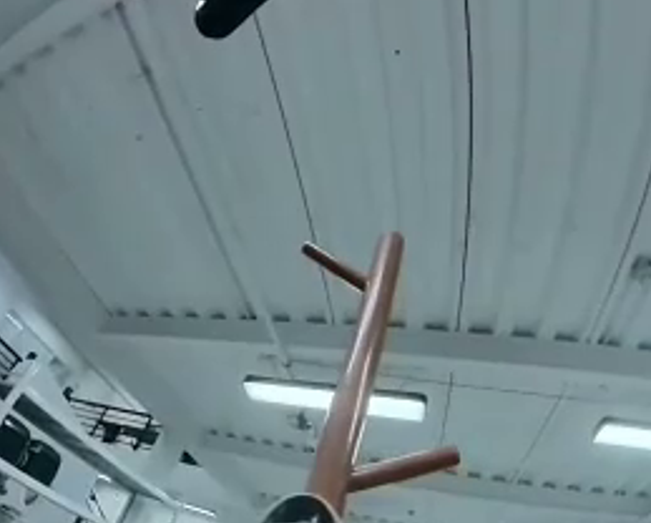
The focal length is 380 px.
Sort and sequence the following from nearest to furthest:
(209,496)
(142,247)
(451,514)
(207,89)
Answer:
(207,89)
(142,247)
(451,514)
(209,496)

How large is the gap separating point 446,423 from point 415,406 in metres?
0.735

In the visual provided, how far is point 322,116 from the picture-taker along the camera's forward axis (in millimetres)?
1505

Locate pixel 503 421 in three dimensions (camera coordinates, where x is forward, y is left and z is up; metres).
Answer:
(2.210, -1.188, -0.967)

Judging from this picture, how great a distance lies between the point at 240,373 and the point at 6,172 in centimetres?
206.9

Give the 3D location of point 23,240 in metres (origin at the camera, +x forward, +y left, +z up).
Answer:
(2.169, 1.955, 0.269)

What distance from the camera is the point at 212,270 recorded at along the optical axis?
210.7 centimetres

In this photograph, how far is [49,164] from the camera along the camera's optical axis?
6.207 feet

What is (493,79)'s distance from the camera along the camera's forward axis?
4.196 feet

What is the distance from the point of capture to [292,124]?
5.074 ft

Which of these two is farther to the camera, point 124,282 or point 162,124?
point 124,282

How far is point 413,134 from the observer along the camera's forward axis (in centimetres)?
145.8

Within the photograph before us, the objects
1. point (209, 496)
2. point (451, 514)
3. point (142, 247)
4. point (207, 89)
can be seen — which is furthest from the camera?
point (209, 496)

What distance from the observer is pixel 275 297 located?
2118 millimetres

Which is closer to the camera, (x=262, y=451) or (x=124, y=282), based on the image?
(x=124, y=282)

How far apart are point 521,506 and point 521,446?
0.788 m

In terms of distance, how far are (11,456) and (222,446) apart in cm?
221.2

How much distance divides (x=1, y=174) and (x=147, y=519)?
9.834ft

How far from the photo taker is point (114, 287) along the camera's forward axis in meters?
2.406

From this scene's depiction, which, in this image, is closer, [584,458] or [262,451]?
[584,458]

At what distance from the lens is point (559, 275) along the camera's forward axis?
5.254 feet

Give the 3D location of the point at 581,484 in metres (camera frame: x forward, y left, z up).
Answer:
(2.424, -2.157, -1.632)

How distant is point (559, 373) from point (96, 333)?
3.028m
